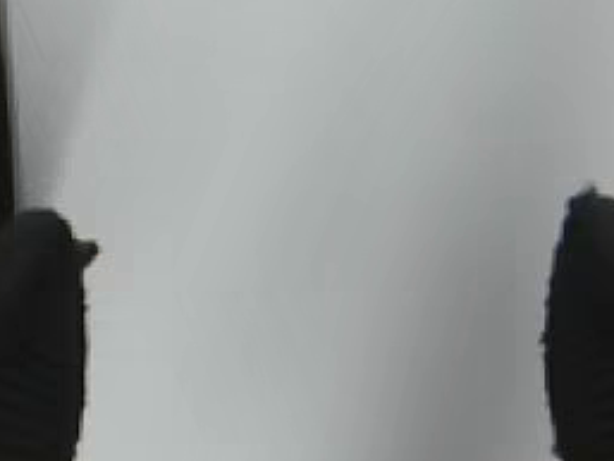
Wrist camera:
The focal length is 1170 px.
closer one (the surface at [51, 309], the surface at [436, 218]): the surface at [51, 309]
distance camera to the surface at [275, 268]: 46.6 centimeters
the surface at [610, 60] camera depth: 47.0 centimeters
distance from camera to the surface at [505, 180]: 46.8 centimeters
